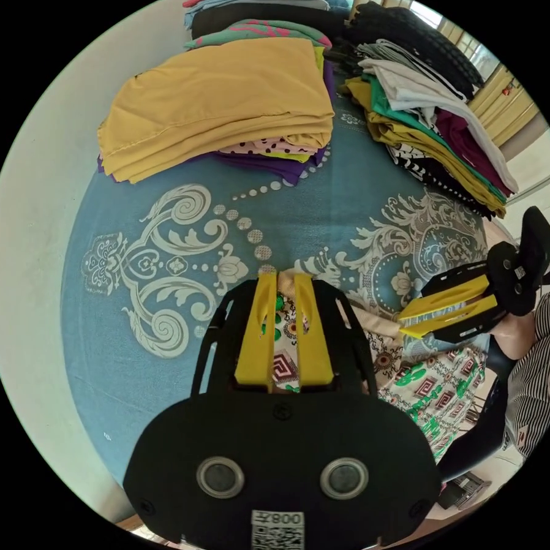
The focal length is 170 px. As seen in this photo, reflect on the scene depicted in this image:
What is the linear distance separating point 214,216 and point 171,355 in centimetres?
24.8

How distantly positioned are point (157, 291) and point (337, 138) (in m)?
0.483

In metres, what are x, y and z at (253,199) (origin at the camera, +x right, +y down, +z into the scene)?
(-0.037, -0.130, 0.280)

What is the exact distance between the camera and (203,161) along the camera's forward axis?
29.2 cm

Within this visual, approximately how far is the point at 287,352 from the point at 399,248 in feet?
0.875

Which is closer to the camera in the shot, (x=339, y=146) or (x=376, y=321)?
(x=376, y=321)

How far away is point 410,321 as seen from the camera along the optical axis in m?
0.247

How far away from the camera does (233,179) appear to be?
0.286 metres

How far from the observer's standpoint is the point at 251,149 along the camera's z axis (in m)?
0.239

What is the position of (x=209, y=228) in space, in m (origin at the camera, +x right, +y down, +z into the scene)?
(-0.111, -0.079, 0.273)

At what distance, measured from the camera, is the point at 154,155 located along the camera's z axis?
8.48 inches

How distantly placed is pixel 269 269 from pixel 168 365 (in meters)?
0.245

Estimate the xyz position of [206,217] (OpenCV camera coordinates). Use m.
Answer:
(-0.120, -0.100, 0.276)

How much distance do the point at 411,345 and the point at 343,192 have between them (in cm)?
31.6

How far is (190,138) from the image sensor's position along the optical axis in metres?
0.204

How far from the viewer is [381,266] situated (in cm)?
26.1

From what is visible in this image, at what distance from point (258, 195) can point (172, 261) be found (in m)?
0.186

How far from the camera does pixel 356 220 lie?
0.273 meters

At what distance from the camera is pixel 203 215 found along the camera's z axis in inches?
10.88

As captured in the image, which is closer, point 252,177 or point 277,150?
point 277,150
